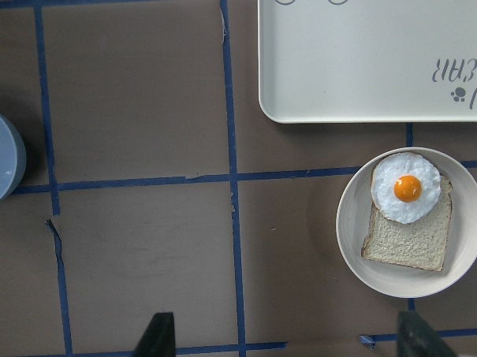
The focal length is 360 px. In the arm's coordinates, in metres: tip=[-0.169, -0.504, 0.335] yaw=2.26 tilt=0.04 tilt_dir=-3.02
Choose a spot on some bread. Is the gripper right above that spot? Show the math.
Bread: pixel (415, 244)
Where the gripper would land: (258, 214)
Offset right in the picture ≈ 0.209 m
Offset up in the picture ≈ -0.042 m
Picture right, in the arm's axes = (cos(yaw), sin(yaw)) = (cos(2.26), sin(2.26)) = (-0.636, 0.772)
Picture up, in the arm's axes = (-sin(yaw), cos(yaw)) = (-0.772, -0.636)
Move = offset right × picture right + offset up × picture up = 0.209 × (-0.636, 0.772) + (-0.042) × (-0.772, -0.636) = (-0.100, 0.188) m
Goal = tip + move = (-0.169, -0.504) + (-0.100, 0.188) = (-0.269, -0.316) m
Distance to move = √((-0.100)² + 0.188²) = 0.213 m
Lined up (within 0.02 m)? 0.213 ≥ 0.02, so no
